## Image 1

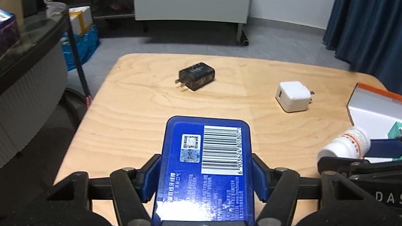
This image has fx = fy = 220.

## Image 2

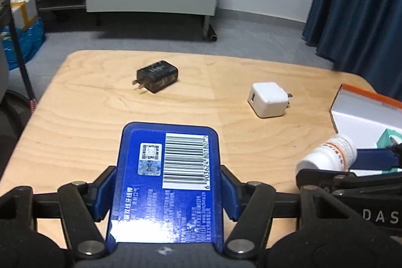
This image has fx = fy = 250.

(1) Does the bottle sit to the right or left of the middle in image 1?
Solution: Right.
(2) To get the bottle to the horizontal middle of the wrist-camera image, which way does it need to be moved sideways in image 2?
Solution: Left.
